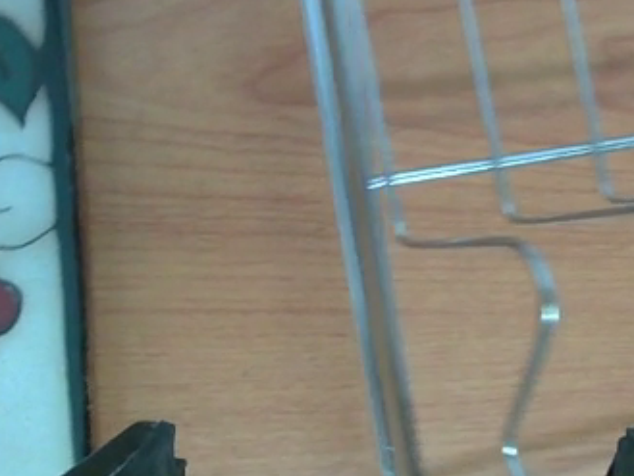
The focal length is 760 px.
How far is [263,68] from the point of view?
209mm

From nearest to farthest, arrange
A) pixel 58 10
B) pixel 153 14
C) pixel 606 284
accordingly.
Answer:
pixel 58 10, pixel 153 14, pixel 606 284

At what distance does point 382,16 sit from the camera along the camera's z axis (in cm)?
21.4

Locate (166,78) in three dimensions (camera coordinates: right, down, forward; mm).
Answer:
(-40, -43, 204)

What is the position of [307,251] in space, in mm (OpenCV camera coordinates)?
(-2, 4, 210)

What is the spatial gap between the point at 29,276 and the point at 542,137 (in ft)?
0.48

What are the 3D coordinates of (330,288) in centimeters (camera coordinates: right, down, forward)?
(0.4, 1.4, 21.1)

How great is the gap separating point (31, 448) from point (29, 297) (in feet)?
0.11

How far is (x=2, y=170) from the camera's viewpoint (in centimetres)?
18.1

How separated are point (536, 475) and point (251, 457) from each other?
0.276 ft

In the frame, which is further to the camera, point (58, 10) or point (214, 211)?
point (214, 211)

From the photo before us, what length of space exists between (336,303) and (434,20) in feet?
0.29

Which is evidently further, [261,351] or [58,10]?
[261,351]

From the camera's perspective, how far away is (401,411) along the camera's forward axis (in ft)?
0.70

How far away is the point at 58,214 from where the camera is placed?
0.589ft

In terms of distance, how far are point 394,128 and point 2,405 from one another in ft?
0.40

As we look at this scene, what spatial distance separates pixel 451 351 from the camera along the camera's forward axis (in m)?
0.22

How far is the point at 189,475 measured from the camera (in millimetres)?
205

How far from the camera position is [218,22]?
0.678 feet

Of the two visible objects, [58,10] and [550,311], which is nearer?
[58,10]

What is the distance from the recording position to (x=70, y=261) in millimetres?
180

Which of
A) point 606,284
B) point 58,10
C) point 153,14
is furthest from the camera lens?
point 606,284

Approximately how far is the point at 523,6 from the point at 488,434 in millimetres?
128
